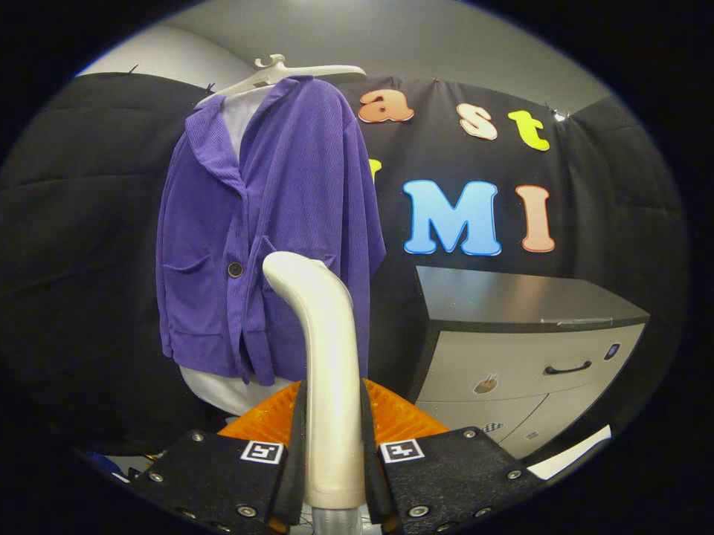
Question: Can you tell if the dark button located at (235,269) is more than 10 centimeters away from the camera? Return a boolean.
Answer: true

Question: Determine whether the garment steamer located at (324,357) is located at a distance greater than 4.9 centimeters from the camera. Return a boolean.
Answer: true

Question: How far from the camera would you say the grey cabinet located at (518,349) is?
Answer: Depth: 27.0 centimeters.

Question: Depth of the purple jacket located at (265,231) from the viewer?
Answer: 28.5 centimeters.

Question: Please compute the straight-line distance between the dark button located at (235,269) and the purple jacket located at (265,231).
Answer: It's about 7.3 centimeters.

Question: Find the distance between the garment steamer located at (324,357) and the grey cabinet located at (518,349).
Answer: The distance is about 29.8 centimeters.

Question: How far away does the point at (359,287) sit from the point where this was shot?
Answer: That's 32.1 centimeters.

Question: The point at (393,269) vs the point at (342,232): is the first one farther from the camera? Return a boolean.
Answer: true

